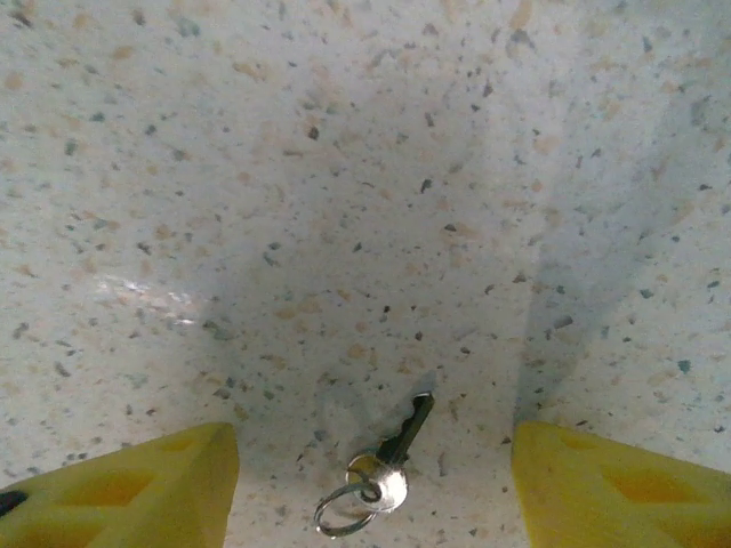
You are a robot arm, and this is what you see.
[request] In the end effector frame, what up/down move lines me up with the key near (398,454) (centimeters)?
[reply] 0.4 down
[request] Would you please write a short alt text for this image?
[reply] A small metal key on a ring lies on a speckled surface between two yellow gripper fingers.
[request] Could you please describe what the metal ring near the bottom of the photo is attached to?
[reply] The metal ring is attached to the head of a small key.
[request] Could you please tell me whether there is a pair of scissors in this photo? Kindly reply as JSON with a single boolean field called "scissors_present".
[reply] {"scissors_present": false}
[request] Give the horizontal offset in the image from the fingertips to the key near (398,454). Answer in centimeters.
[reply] 0.5 to the right
